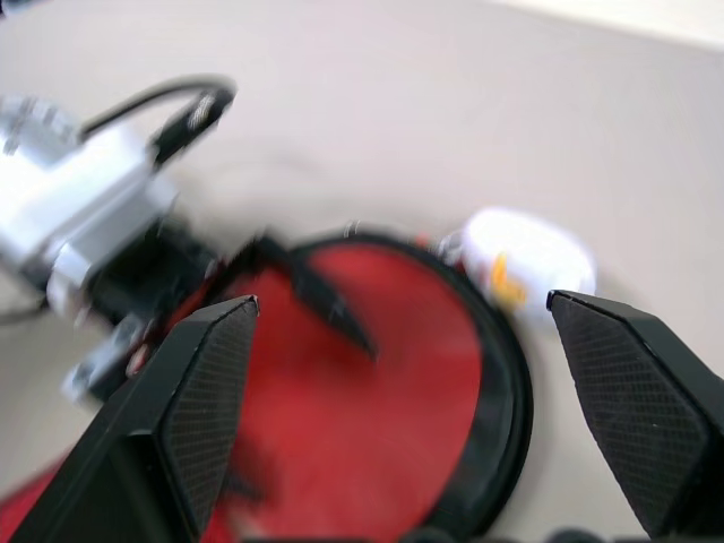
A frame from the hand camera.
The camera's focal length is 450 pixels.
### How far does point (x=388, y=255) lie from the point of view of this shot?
approx. 9.3 in

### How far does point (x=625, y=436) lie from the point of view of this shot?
approx. 2.9 in

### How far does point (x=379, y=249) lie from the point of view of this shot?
approx. 9.4 in

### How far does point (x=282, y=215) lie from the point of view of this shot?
approx. 11.3 in

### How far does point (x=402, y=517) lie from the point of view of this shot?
approx. 6.9 in

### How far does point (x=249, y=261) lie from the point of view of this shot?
approx. 8.0 in

